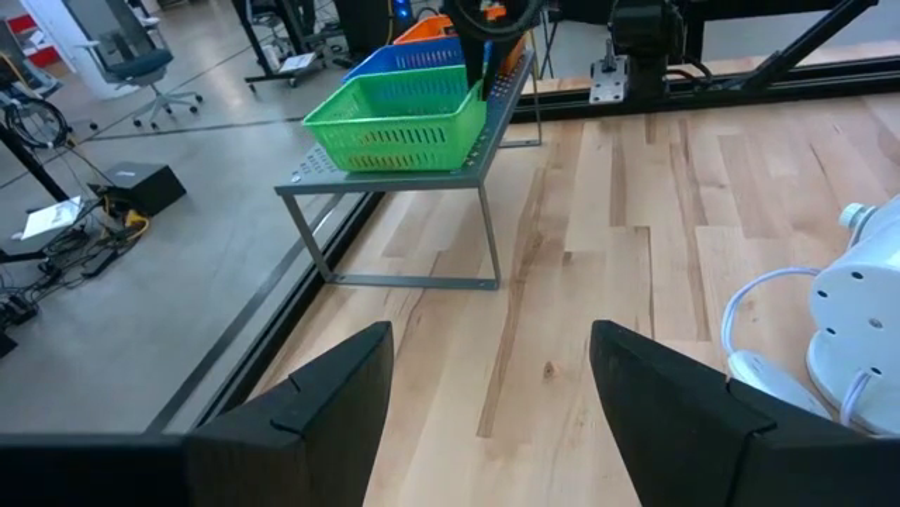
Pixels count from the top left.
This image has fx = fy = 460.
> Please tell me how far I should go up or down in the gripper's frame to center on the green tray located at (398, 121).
1.3 inches up.
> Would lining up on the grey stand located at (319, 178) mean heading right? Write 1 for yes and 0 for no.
0
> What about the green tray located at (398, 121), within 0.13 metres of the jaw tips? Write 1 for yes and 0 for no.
0
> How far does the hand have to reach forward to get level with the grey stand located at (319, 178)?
13.7 inches.
